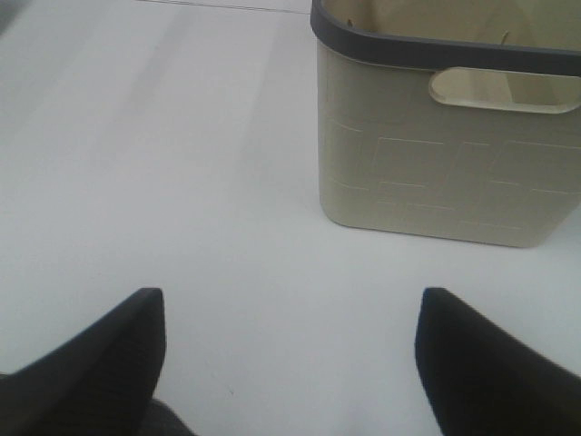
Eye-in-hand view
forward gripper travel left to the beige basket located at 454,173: 0.227 m
